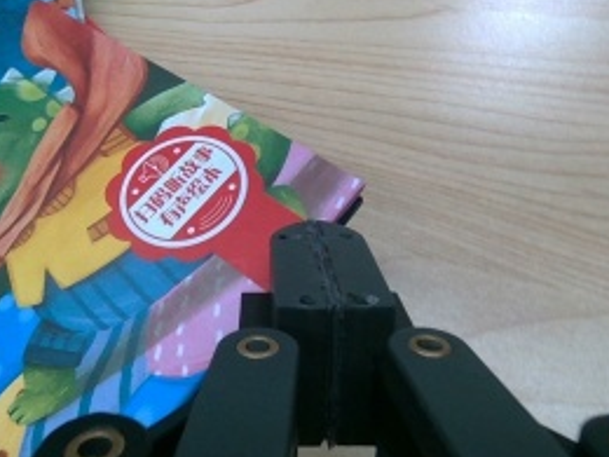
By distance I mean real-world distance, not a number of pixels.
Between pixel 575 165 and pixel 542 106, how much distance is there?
0.022 meters

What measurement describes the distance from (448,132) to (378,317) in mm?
94

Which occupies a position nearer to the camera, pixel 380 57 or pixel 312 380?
pixel 312 380

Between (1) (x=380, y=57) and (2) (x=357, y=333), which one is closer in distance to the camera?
(2) (x=357, y=333)

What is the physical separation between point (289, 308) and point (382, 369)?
0.016 m

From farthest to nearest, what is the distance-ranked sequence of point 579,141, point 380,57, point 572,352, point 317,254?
1. point 380,57
2. point 579,141
3. point 572,352
4. point 317,254

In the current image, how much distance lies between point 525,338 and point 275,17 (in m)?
0.136

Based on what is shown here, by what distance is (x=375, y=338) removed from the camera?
0.248ft

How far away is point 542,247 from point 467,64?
66mm

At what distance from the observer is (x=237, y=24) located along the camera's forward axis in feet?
0.609

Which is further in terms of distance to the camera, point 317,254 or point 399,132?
point 399,132

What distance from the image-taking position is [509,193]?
0.142 meters

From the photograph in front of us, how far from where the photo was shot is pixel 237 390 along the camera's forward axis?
61 mm

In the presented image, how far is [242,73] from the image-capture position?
0.173m

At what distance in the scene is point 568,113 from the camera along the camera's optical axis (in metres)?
0.153

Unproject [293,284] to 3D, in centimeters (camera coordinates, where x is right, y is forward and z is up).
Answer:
(-0.2, 8.1, -0.9)

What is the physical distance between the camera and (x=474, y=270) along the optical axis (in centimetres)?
13.2

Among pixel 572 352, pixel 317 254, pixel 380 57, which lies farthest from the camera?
pixel 380 57

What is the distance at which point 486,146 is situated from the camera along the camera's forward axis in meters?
0.150

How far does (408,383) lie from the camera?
65 mm

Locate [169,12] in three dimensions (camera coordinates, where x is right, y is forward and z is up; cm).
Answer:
(-5.2, 19.3, 8.3)

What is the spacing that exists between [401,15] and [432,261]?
0.308ft

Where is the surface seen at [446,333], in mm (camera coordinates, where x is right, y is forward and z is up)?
(21, 76, -16)
